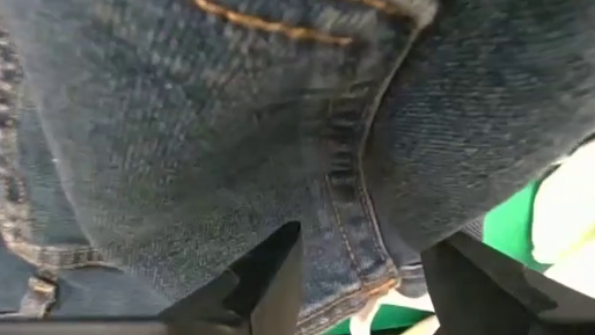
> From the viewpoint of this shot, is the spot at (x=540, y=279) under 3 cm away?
No.
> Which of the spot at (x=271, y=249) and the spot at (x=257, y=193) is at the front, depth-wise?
The spot at (x=271, y=249).
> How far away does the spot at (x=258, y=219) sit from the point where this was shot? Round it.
12 cm.
